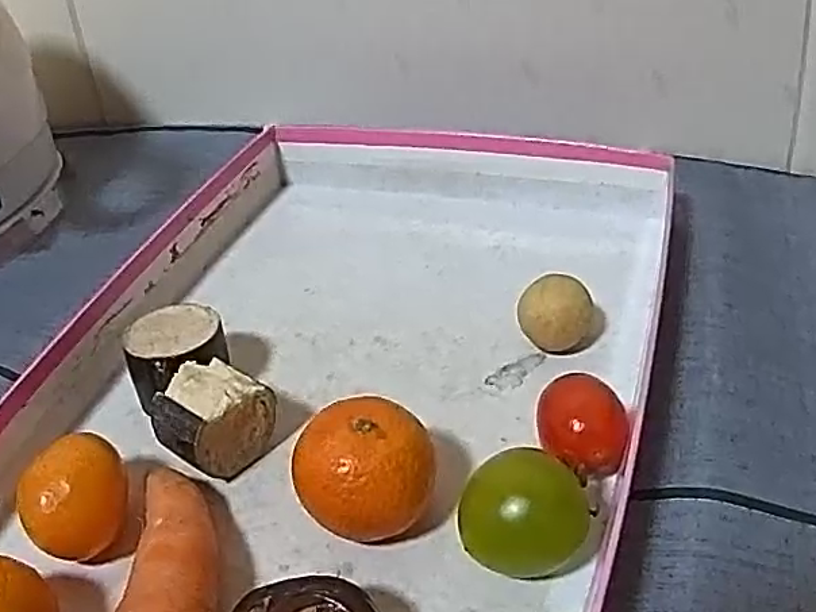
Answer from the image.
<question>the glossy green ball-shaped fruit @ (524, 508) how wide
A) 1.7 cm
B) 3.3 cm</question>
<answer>B</answer>
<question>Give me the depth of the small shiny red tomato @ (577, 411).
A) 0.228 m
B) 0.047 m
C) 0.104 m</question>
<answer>A</answer>
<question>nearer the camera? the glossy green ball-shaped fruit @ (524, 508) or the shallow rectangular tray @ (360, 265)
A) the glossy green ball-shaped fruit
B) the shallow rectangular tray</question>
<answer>A</answer>
